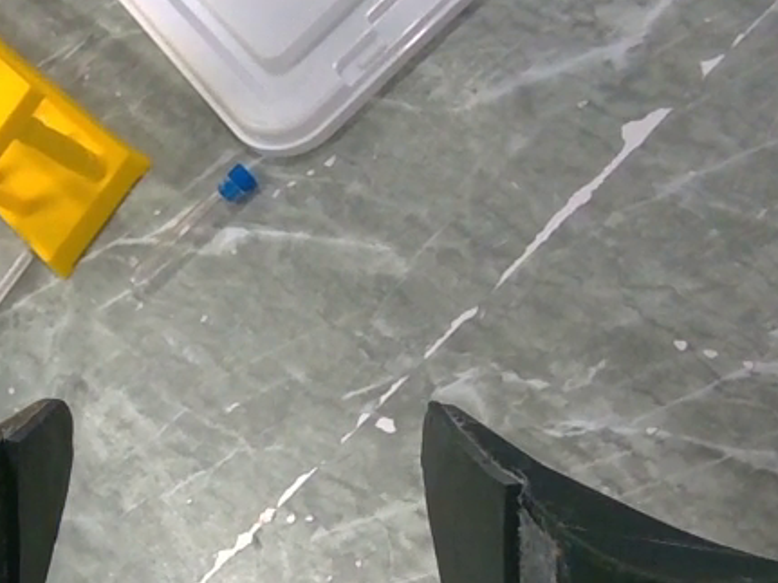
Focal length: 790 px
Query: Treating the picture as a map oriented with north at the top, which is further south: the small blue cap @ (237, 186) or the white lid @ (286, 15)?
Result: the small blue cap
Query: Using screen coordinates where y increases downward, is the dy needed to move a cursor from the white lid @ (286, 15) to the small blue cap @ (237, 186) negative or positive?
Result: positive
